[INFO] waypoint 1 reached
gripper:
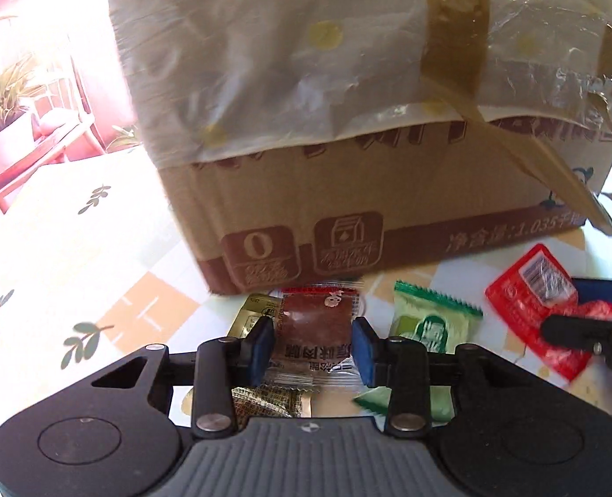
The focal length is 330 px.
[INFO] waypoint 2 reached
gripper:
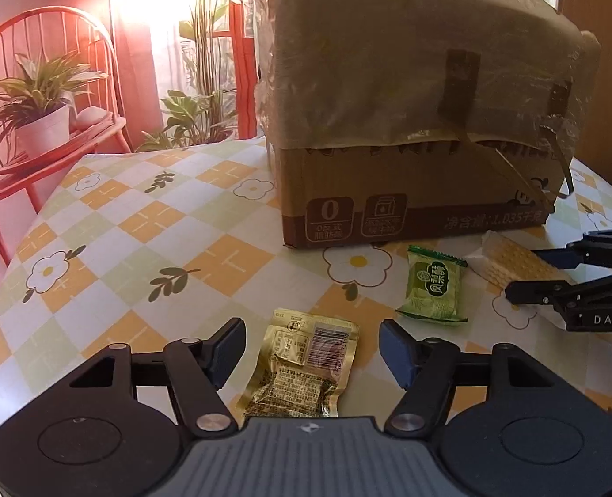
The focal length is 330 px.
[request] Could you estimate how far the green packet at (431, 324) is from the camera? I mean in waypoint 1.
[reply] The camera is separated from the green packet at (431, 324) by 15.2 centimeters.
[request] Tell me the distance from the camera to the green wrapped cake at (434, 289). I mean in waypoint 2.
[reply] The distance between the camera and the green wrapped cake at (434, 289) comes out to 22.2 centimeters.
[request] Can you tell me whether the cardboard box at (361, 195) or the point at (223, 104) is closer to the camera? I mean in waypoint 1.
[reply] Out of the cardboard box at (361, 195) and the point at (223, 104), closest to the camera is the point at (223, 104).
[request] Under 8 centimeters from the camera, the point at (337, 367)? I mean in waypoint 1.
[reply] nope
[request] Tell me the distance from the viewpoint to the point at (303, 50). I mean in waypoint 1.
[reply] The point at (303, 50) sits 9.5 centimeters from the camera.
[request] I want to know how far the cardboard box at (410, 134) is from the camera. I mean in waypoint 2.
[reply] Along the camera's viewing axis, the cardboard box at (410, 134) is 20.7 centimeters out.
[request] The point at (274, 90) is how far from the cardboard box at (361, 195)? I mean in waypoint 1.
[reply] A straight line from the cardboard box at (361, 195) to the point at (274, 90) would be 6.4 centimeters long.
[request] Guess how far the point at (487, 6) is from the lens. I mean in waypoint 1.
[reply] The image puts the point at (487, 6) at a depth of 8.4 centimeters.
